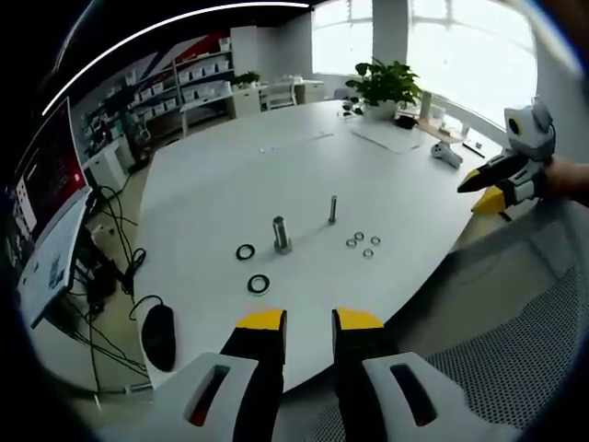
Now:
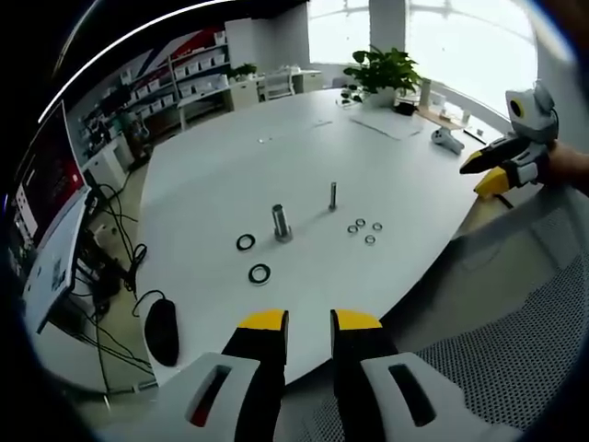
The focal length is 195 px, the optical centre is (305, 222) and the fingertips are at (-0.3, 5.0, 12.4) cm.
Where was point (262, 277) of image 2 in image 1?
[261, 287]
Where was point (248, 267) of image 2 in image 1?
[247, 277]
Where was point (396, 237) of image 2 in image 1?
[394, 251]
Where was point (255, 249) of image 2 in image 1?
[254, 259]
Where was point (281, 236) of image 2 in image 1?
[280, 247]
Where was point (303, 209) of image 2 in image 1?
[303, 221]
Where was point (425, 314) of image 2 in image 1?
[422, 325]
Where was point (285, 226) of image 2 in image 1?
[285, 237]
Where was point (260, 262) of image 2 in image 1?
[259, 273]
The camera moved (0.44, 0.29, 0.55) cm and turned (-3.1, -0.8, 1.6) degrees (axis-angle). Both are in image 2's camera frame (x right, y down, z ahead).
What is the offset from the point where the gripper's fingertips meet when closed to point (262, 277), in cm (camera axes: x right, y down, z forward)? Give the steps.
Same point in image 1: (261, 287)
Lens distortion: small
Corrected for the turn = (261, 287) rotated by (3.1, 0.8, -1.6) degrees = (266, 276)
Parallax in x = 266 - 262 = 4 px, too small to triangulate
Depth by eye ≈ 29.3 cm
Right of the camera ≈ -6.7 cm
Down from the camera ≈ 8.6 cm
From the fingertips = (right, down, depth) - fingertips = (-6.7, 8.6, 29.3) - (-0.3, 5.0, 12.4) = (-6.4, 3.6, 16.9) cm
Between the fingers? no
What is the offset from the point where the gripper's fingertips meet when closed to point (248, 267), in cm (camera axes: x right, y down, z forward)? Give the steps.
Same point in image 1: (247, 277)
Lens distortion: small
Corrected for the turn = (247, 277) rotated by (3.1, 0.8, -1.6) degrees = (252, 267)
Parallax in x = 252 - 248 = 4 px, too small to triangulate
Depth by eye ≈ 30.6 cm
Right of the camera ≈ -9.5 cm
Down from the camera ≈ 7.4 cm
From the fingertips = (right, down, depth) - fingertips = (-9.5, 7.4, 30.6) - (-0.3, 5.0, 12.4) = (-9.2, 2.4, 18.2) cm
Between the fingers? no
